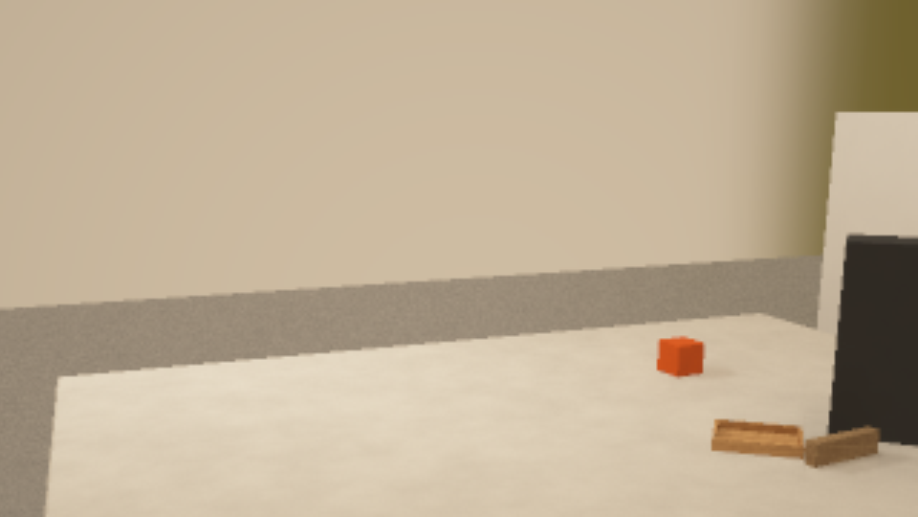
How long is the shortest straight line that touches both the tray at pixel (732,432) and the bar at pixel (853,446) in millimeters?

9

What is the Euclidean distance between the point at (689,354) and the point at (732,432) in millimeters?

215

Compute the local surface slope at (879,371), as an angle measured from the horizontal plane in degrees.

90

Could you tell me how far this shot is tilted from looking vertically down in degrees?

82

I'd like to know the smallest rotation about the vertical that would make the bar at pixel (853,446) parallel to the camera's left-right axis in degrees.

26

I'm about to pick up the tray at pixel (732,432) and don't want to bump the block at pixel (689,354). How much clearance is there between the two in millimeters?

189

